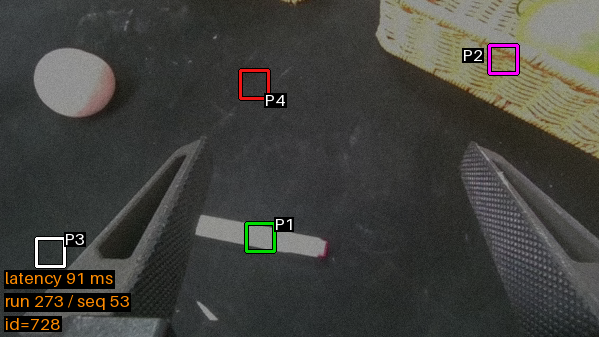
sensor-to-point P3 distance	0.318 metres
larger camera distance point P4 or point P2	point P4
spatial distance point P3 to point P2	0.406 metres
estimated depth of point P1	0.269 metres
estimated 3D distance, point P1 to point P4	0.148 metres
